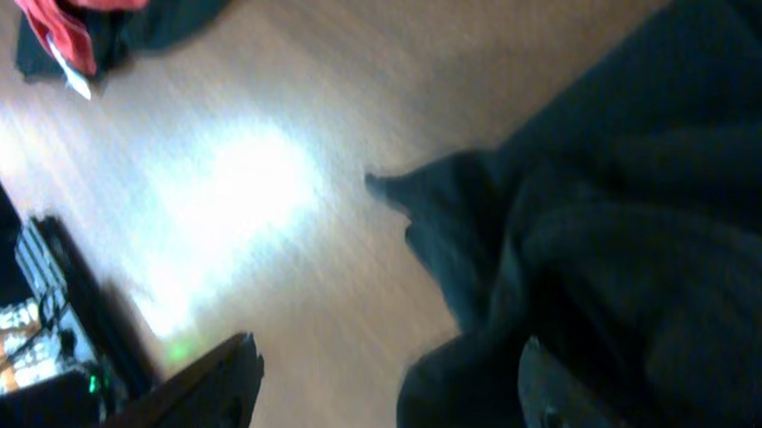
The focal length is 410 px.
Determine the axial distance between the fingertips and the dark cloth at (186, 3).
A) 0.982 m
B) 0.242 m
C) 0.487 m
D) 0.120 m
B
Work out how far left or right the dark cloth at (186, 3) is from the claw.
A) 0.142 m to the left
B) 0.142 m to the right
A
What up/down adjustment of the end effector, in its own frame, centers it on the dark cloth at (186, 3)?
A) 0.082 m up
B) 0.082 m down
A
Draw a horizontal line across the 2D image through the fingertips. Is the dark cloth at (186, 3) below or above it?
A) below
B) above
B
